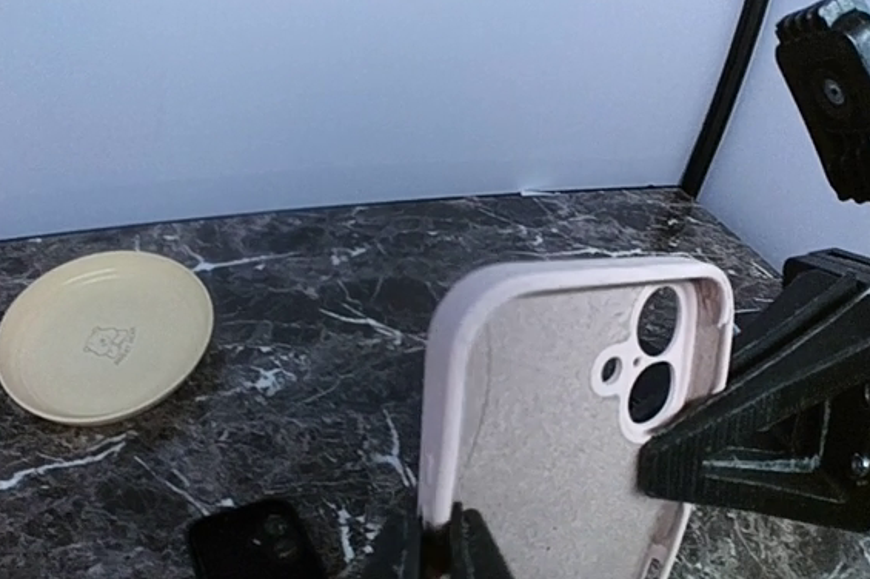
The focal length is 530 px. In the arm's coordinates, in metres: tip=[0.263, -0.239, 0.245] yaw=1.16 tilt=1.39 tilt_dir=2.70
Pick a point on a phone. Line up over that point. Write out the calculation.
Phone: pixel (259, 568)
Where the gripper would land: (436, 531)
Gap right in the image ≈ -0.068 m
Gap up in the image ≈ 0.071 m, after correcting for the viewing angle (in raw pixels, the point is below the landing spot)
Image right, in the arm's axes = (cos(yaw), sin(yaw)) = (cos(1.16), sin(1.16)) = (0.399, 0.917)
Image up, in the arm's axes = (-sin(yaw), cos(yaw)) = (-0.917, 0.399)
Move = gap right × image right + gap up × image up = -0.068 × (0.399, 0.917) + 0.071 × (-0.917, 0.399) = (-0.092, -0.034) m
Target = tip + move = (0.263, -0.239) + (-0.092, -0.034) = (0.171, -0.273) m
Distance to move = √((-0.092)² + (-0.034)²) = 0.098 m
Lined up before moving (within 0.02 m)? 0.098 ≥ 0.02, so no
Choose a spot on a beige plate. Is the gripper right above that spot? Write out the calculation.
Beige plate: pixel (105, 334)
Where the gripper would land: (436, 531)
Gap right in the image ≈ -0.246 m
Gap up in the image ≈ 0.242 m
Image right, in the arm's axes = (cos(yaw), sin(yaw)) = (cos(1.16), sin(1.16)) = (0.399, 0.917)
Image up, in the arm's axes = (-sin(yaw), cos(yaw)) = (-0.917, 0.399)
Move = gap right × image right + gap up × image up = -0.246 × (0.399, 0.917) + 0.242 × (-0.917, 0.399) = (-0.320, -0.129) m
Target = tip + move = (0.263, -0.239) + (-0.320, -0.129) = (-0.057, -0.368) m
Distance to move = √((-0.320)² + (-0.129)²) = 0.345 m
Lined up (within 0.02 m)? 0.345 ≥ 0.02, so no
